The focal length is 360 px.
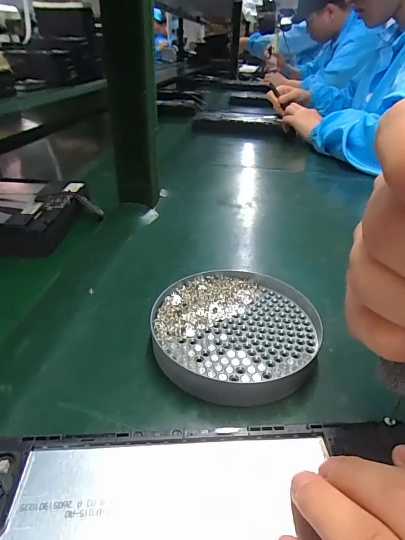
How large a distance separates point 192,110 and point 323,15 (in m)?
0.93

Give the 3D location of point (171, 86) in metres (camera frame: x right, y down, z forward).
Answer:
(-0.160, -0.953, 1.846)

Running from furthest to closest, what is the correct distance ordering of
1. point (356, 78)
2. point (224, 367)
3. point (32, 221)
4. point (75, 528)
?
point (356, 78) → point (32, 221) → point (224, 367) → point (75, 528)

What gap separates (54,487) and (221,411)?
9.3 centimetres

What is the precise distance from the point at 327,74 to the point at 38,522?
166.0 centimetres

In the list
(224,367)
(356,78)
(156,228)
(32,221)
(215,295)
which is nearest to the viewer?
(224,367)

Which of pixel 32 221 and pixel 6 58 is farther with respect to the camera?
pixel 6 58

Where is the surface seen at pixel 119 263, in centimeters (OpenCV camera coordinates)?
(-7.8, -0.6, 33.2)

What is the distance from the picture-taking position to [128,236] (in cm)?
37.7

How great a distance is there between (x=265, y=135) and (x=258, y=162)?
21.0cm

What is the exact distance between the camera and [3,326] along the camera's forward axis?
0.887ft

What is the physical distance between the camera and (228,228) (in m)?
0.40

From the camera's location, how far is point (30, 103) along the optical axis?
119.2 centimetres

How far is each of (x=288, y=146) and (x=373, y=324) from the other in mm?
708

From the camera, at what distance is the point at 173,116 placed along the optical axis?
3.270ft

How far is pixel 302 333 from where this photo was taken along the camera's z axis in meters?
0.24

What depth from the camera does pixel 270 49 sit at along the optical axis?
1627 mm

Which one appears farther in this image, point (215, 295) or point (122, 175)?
point (122, 175)

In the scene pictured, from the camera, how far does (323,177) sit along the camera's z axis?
585mm

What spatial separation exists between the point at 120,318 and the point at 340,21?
1.90 m

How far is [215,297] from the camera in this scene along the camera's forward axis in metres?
0.27

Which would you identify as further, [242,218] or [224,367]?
[242,218]

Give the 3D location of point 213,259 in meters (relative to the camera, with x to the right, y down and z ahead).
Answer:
(0.011, -0.010, 0.341)
